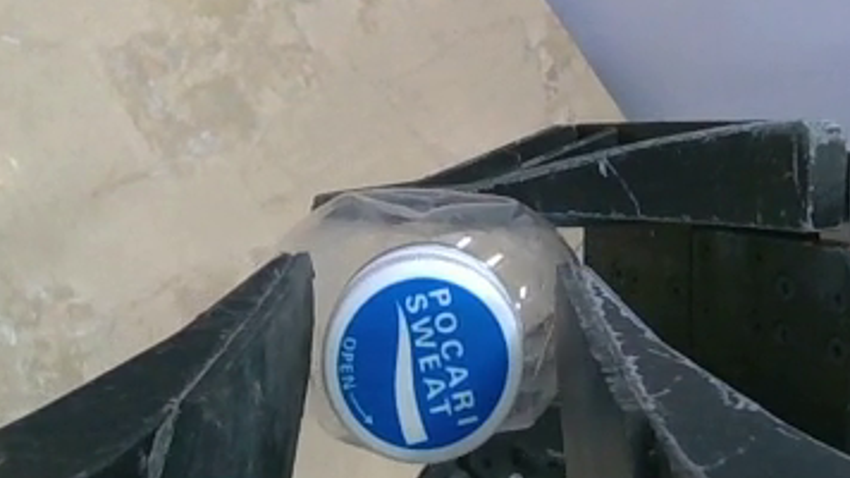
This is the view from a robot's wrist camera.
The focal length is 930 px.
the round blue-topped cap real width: 2.8 cm
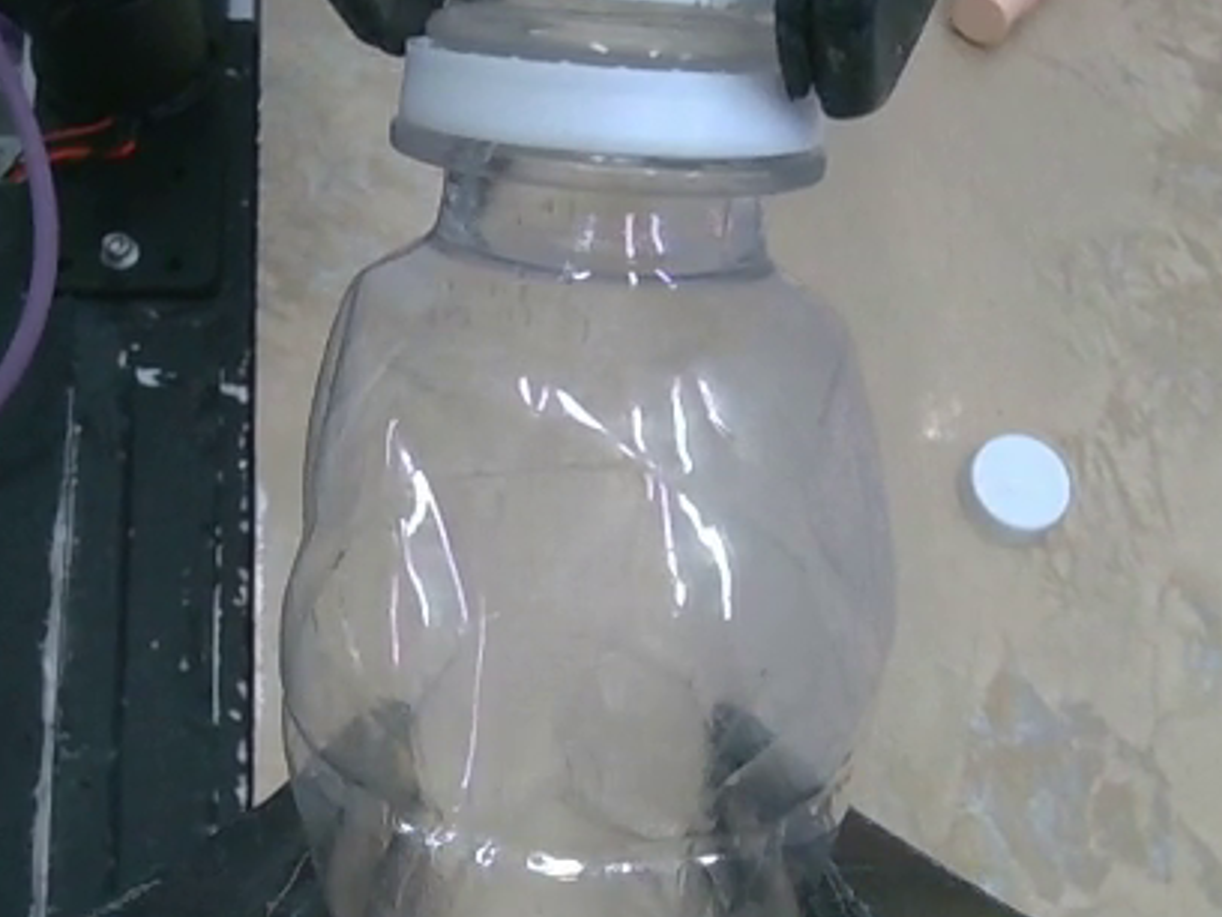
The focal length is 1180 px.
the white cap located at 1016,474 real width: 3.9 cm
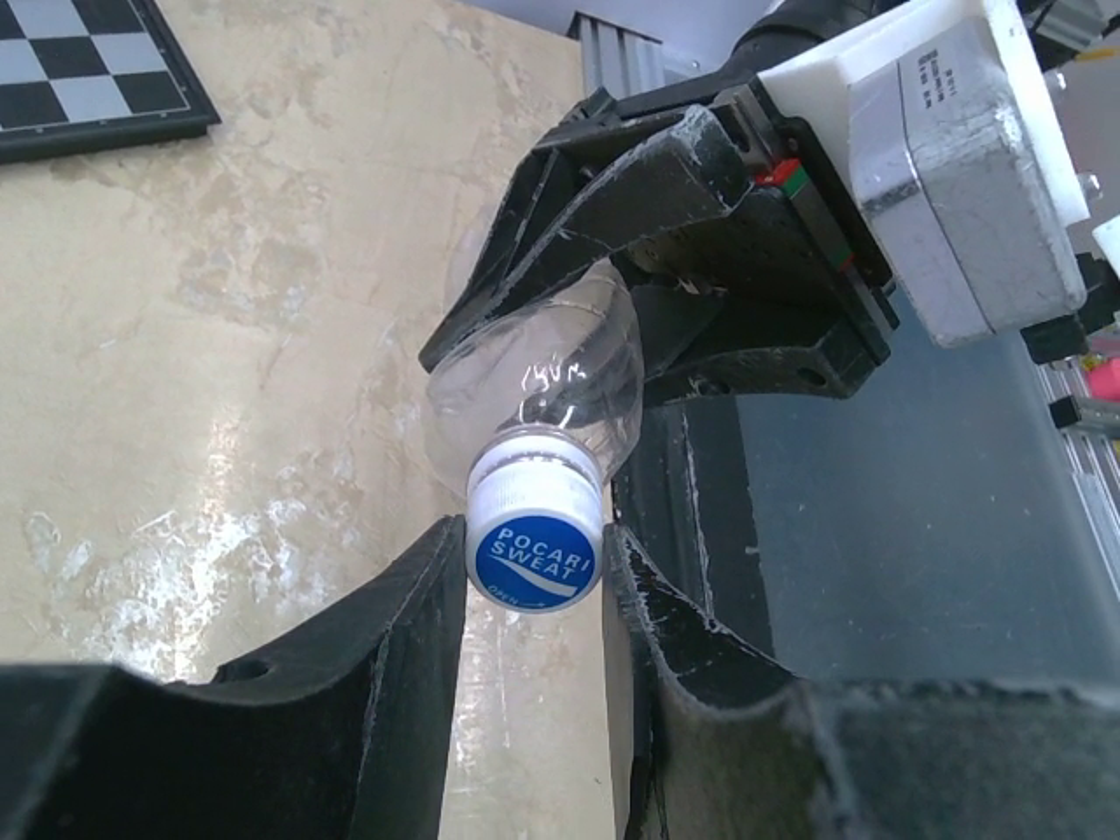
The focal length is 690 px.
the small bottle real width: 5.8 cm
